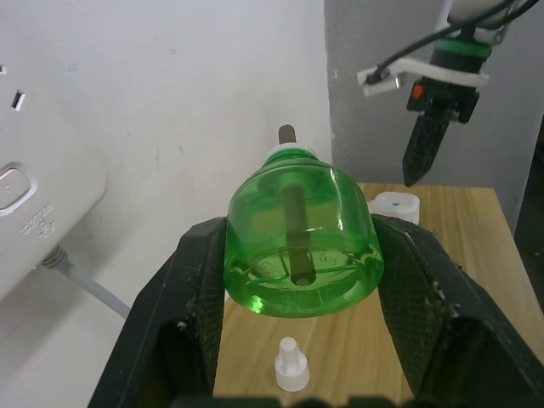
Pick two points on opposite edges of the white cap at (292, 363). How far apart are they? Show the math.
Physical size ≈ 2.6 cm
Endpoints: (274, 366), (306, 362)
Size in pixels = √((306 − 274)² + (366 − 362)²) = 32 px
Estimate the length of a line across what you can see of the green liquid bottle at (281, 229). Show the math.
Physical size ≈ 3.8 cm
Endpoints: (227, 229), (373, 229)
Size in pixels = 373 − 227 = 146 px
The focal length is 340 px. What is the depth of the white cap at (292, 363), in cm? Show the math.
Depth = focal length × physical size ÷ size in pixels = 340 × 2.6 ÷ 32 = 27.6 cm
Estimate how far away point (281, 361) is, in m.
0.26
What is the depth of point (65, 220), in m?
0.15
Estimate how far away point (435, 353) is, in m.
0.06
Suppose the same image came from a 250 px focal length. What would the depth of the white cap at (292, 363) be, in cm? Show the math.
Depth = focal length × physical size ÷ size in pixels = 250 × 2.6 ÷ 32 = 20.3 cm
